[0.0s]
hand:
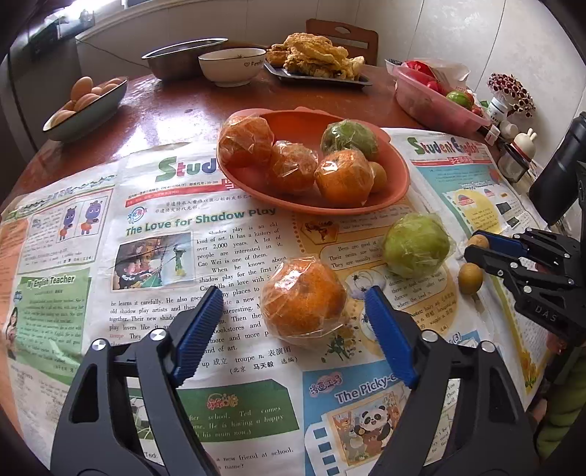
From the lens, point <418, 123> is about 31.1 cm away.
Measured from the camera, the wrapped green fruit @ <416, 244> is 11.6 cm away.
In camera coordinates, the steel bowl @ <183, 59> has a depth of 28.3 cm.
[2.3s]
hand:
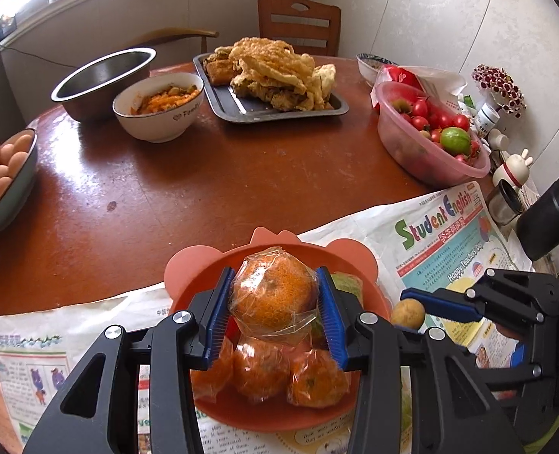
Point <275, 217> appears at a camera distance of 21.9 cm.
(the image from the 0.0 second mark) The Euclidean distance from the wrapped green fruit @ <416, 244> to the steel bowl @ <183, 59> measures 45.5 cm.
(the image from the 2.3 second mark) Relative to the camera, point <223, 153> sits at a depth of 25.4 cm.
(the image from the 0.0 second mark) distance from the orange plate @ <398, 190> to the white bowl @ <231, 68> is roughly 29.4 cm
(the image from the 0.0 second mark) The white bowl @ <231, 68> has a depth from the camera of 26.2 cm.
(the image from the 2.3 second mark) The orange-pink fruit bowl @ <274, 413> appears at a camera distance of 12.0 cm.
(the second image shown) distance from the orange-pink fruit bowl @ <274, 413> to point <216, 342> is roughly 9.3 cm
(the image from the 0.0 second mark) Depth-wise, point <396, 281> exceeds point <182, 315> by 5.7 cm.
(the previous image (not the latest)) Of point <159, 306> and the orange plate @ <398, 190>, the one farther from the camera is the orange plate @ <398, 190>.
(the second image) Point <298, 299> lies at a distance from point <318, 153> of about 21.8 cm.
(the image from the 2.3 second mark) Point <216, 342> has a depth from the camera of 7.8 cm.
